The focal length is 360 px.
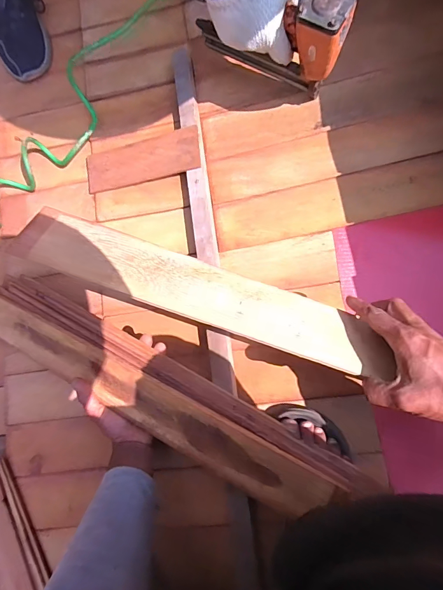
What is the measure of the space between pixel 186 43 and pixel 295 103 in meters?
0.249

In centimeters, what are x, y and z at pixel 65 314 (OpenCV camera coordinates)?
(-23.7, 2.9, 54.0)

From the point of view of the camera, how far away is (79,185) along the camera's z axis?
2.161 ft

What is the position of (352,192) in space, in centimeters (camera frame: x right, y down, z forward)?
(20.5, -16.1, 55.8)

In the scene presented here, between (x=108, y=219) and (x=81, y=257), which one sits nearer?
(x=81, y=257)

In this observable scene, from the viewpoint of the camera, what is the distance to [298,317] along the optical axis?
0.406 m

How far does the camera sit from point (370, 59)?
579 mm

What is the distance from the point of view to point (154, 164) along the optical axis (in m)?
0.612

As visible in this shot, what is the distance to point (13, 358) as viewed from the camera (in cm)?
62.3

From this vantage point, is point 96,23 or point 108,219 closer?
point 108,219

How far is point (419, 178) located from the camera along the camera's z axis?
1.777 ft

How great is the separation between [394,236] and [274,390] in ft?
0.967

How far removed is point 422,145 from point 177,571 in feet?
2.439

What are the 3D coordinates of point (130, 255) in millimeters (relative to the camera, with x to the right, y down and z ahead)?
(-102, -45, 402)

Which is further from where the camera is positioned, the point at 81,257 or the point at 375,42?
the point at 375,42

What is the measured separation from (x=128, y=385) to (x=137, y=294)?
17.4 cm

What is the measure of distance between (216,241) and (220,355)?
0.185 meters

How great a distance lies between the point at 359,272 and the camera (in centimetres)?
54.3

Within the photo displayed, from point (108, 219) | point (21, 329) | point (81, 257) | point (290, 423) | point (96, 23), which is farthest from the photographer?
point (96, 23)

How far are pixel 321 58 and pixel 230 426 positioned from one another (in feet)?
1.591

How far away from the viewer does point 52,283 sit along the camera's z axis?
60.6 cm

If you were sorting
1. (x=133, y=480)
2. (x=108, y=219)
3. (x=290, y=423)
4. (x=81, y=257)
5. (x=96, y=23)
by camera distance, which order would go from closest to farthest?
(x=81, y=257), (x=133, y=480), (x=290, y=423), (x=108, y=219), (x=96, y=23)

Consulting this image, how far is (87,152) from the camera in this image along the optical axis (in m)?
0.662
